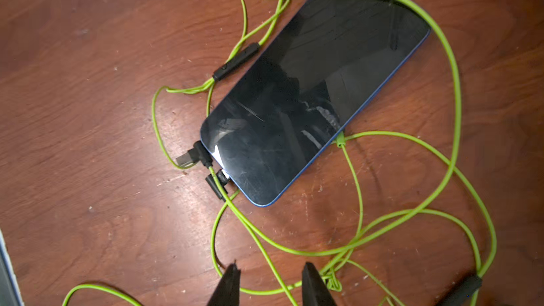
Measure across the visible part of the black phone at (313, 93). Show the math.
Real size ~ 6.8 cm
Endpoints: (264, 49), (347, 124)
Size in the image = sqrt((347 - 264)**2 + (124 - 49)**2) = 112 px
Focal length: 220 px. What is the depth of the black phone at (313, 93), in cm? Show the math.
Depth = focal length * real size / size in the image = 220 * 6.8 / 112 = 13.4 cm
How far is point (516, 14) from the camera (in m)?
0.14
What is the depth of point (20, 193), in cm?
18.3
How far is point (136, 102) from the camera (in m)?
0.17
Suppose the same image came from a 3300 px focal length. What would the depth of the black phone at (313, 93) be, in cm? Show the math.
Depth = focal length * real size / size in the image = 3300 * 6.8 / 112 = 200.4 cm
